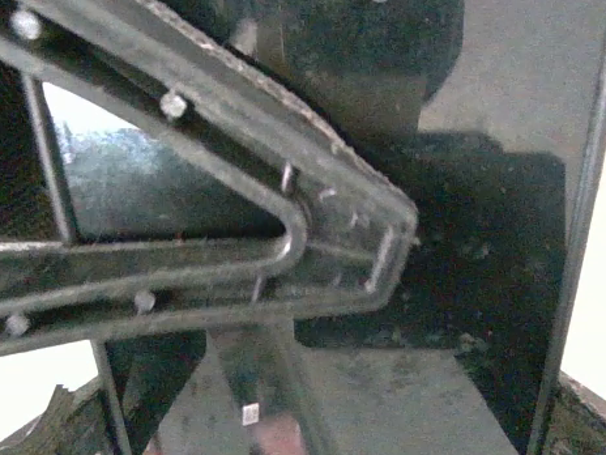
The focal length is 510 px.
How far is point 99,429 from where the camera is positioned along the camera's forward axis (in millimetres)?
71

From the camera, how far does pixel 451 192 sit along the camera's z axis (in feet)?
0.201

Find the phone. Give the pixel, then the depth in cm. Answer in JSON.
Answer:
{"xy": [487, 89], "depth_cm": 5.7}

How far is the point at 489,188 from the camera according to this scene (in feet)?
0.198

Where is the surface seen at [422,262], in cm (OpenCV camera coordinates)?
(1.5, 0.4, 6.3)

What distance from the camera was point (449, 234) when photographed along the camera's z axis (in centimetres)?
6.2

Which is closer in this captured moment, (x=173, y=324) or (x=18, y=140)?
(x=173, y=324)

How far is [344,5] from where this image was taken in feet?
0.184

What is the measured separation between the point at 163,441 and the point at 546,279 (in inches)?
2.25

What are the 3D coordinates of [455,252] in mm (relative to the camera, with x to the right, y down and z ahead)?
(19, 3, 63)

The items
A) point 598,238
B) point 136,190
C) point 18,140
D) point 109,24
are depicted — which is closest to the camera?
point 109,24

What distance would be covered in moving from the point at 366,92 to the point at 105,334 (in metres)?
0.042

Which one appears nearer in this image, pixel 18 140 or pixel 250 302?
pixel 250 302

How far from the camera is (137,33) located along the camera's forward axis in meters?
0.048

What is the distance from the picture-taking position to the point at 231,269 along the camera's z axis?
0.062 metres

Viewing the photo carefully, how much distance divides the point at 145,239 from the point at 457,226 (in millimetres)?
42

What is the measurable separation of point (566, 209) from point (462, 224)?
0.49 inches

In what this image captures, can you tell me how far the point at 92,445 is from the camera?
6.9cm
